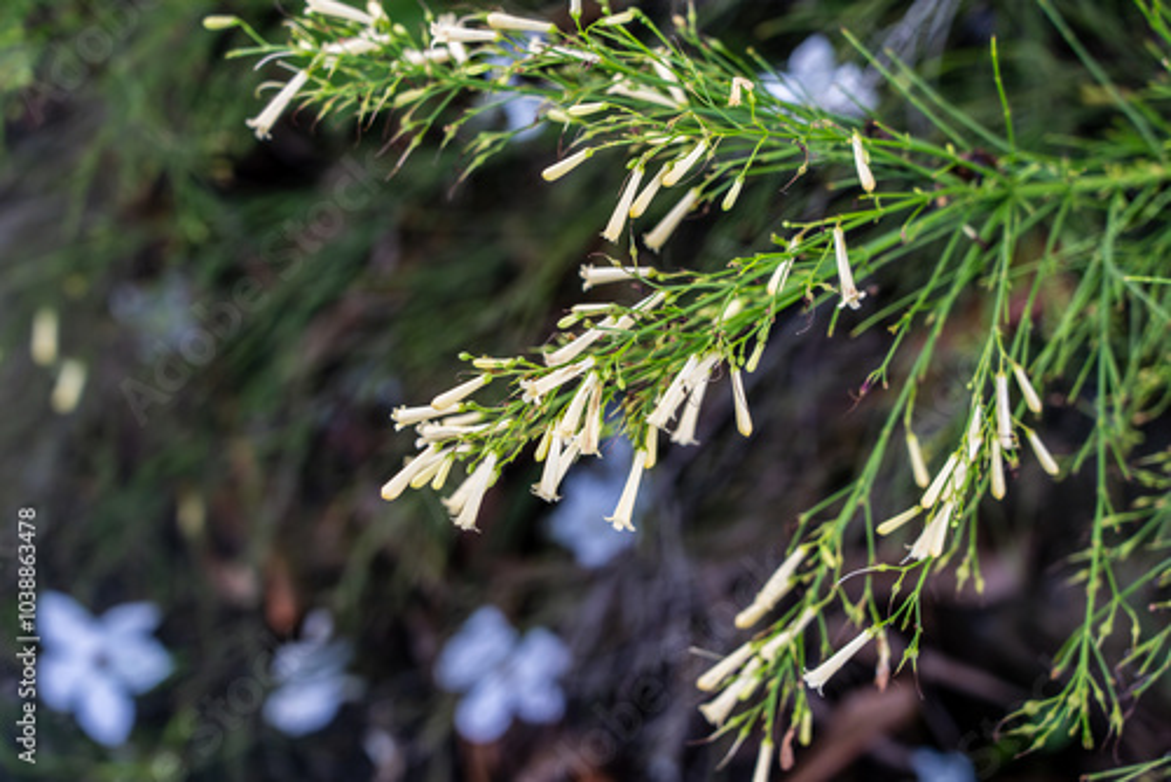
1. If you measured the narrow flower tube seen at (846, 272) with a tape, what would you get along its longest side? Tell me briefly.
Somewhere around 0.024 m.
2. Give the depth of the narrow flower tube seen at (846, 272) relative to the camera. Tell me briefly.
I'd say 0.452 m.
